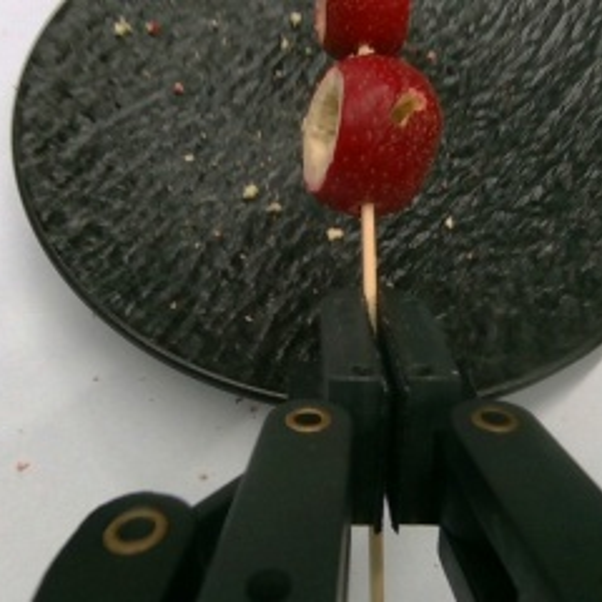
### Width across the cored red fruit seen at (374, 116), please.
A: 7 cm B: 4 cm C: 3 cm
C

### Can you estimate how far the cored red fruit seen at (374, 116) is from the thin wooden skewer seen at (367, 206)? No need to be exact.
2 cm

